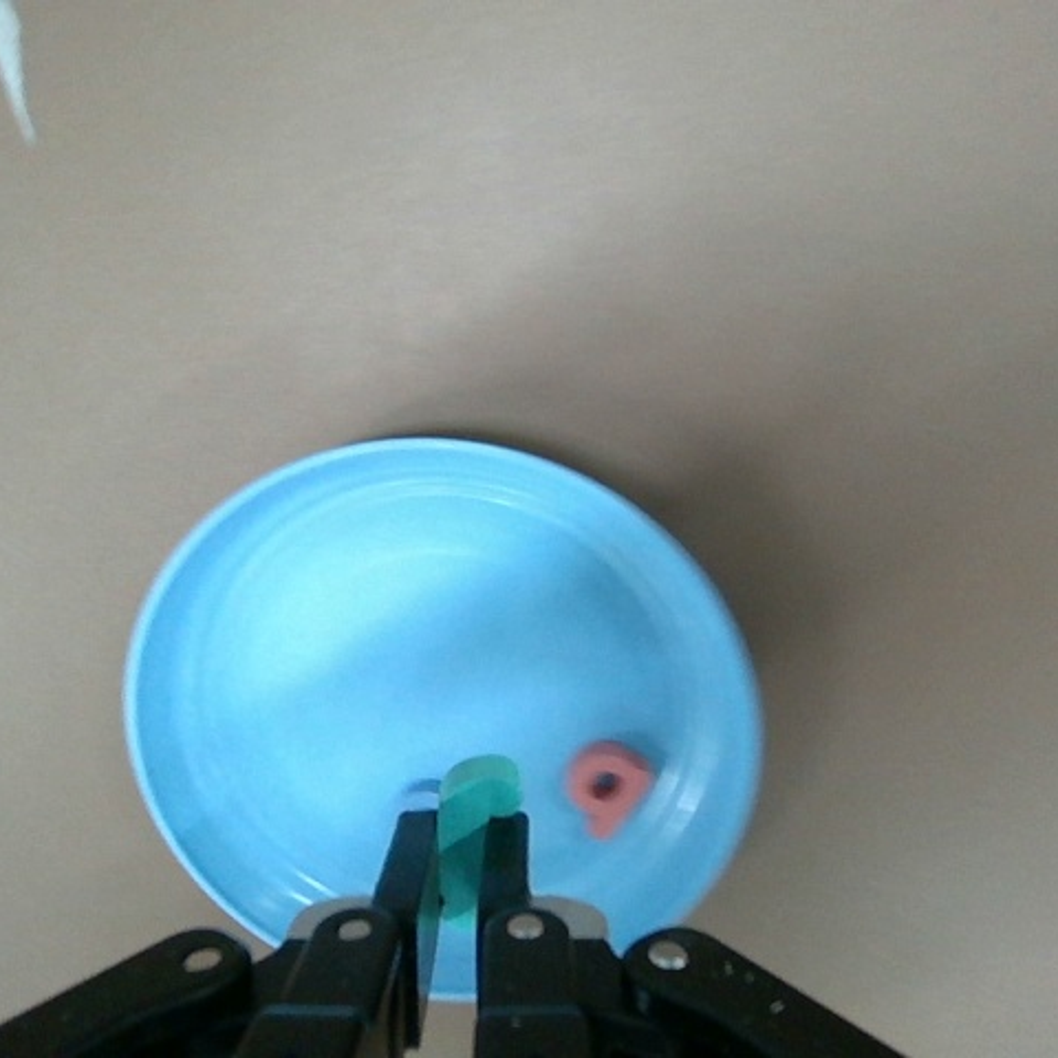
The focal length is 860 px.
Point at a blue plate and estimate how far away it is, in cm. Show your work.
Location: (397, 611)
Edges: (126, 688), (754, 696)
Span in pixels = sqrt((754 - 126)^2 + (696 - 688)^2) = 628 px
Actual span ≈ 19.2 cm
Depth = focal length * actual span / span in pixels = 860 * 19.2 / 628 = 26.3 cm
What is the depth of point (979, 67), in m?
0.228
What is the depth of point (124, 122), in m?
0.242
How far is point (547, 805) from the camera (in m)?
0.289
